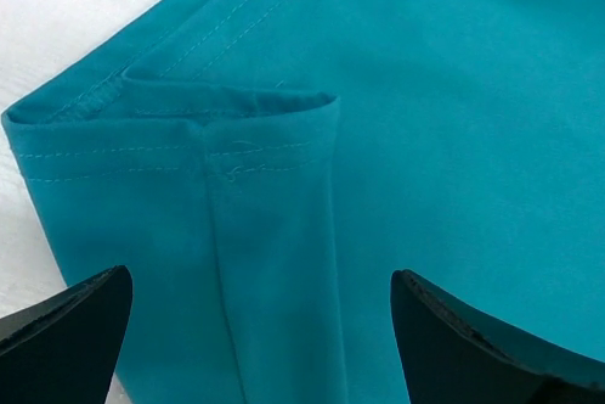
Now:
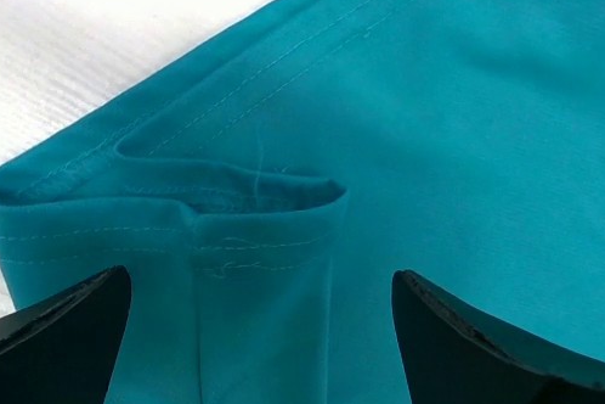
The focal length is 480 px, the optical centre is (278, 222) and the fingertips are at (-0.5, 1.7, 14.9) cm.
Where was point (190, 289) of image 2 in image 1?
[203, 200]
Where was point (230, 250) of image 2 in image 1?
[237, 154]
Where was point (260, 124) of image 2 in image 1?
[252, 48]
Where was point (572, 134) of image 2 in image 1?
[538, 41]
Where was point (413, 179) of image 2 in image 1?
[396, 89]
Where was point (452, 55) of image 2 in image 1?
out of view
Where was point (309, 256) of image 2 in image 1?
[309, 157]
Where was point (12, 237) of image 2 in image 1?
[38, 155]
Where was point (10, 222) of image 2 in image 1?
[35, 139]
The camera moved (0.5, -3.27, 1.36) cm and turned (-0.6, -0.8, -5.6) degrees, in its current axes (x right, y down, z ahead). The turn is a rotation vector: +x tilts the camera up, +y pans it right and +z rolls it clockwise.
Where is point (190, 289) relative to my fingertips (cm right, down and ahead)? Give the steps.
Match in image 1: (203, 200)
Lens distortion: small
Without the rotation = (203, 200) rotated by (0.6, 0.8, 5.6) degrees = (213, 188)
Shift in y = 188 - 289 = -101 px
Pixels from centre = 188 - 222 = -34 px
Depth = (focal length × move down - pixels from centre × move ahead) / shift = (480 × (-3.27) - (-34) × 1.36) / (-101) = (-1569.6 - (-46.24)) / (-101) = -1523.36 / (-101) = 15.1 cm
Right of the camera = (x - centre x) × depth / focal length = (190 - 278) × 15.1 / 480 = -2.8 cm
Down from the camera = (y - centre y) × depth / focal length = (289 - 222) × 15.1 / 480 = 2.1 cm
From the fingertips = (right, down, depth) - fingertips = (-2.8, 2.1, 15.1) - (-0.5, 1.7, 14.9) = (-2.3, 0.4, 0.2) cm
Is that point where the fingertips would close? maybe
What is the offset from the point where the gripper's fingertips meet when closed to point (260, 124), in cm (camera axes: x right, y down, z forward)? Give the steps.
Match in image 1: (252, 48)
Lens distortion: small
Without the rotation = (252, 48) rotated by (0.6, 0.8, 5.6) degrees = (276, 41)
Shift in y = 41 - 124 = -83 px
Pixels from centre = 41 - 222 = -181 px
Depth = (focal length × move down - pixels from centre × move ahead) / shift = (480 × (-3.27) - (-181) × 1.36) / (-83) = (-1569.6 - (-246.16)) / (-83) = -1323.44 / (-83) = 15.9 cm
Right of the camera = (x - centre x) × depth / focal length = (260 - 278) × 15.9 / 480 = -0.6 cm
Down from the camera = (y - centre y) × depth / focal length = (124 - 222) × 15.9 / 480 = -3.2 cm
From the fingertips = (right, down, depth) - fingertips = (-0.6, -3.2, 15.9) - (-0.5, 1.7, 14.9) = (-0.1, -4.9, 1.0) cm
Is that point where the fingertips would close? no
